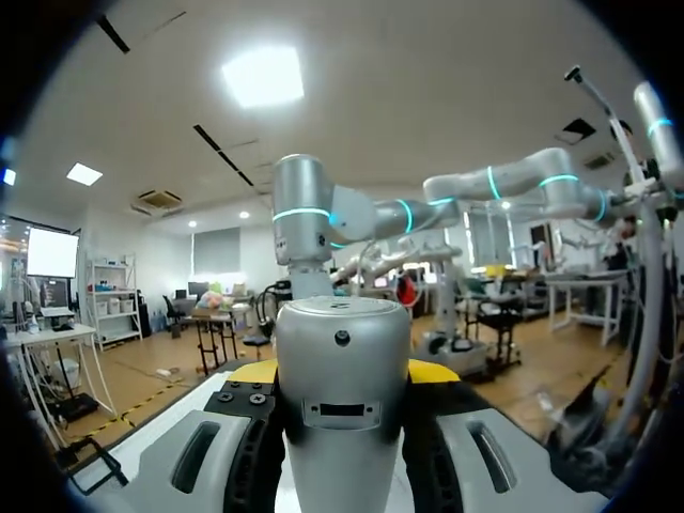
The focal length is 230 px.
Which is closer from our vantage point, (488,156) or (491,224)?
(488,156)

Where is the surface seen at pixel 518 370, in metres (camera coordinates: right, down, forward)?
(1.642, 1.014, 1.525)

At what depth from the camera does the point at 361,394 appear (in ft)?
0.219

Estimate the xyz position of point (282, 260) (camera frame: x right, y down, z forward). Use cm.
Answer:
(-10.3, -0.7, 35.3)

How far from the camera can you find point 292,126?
206.9 cm

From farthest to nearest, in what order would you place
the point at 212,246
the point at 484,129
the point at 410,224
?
the point at 212,246, the point at 484,129, the point at 410,224

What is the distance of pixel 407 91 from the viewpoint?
1.596 m

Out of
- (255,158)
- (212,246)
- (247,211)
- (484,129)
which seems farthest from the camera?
(212,246)

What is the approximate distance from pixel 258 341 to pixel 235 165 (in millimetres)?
2308

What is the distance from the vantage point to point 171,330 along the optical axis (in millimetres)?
3470

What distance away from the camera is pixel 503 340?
2241mm

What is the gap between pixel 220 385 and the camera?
0.462m

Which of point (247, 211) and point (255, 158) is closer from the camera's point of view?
point (255, 158)

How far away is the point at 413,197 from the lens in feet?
14.219

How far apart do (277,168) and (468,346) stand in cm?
205.1

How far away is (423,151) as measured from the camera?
272.7 centimetres

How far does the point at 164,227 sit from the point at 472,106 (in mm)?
6102

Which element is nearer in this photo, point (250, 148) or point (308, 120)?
point (308, 120)

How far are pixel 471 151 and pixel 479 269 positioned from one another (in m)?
2.908

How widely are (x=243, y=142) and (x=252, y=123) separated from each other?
0.374 m

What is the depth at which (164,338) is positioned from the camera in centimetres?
326.2

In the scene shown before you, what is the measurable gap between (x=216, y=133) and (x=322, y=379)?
105.89 inches

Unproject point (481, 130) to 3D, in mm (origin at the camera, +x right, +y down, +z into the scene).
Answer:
(1652, -1645, 2067)
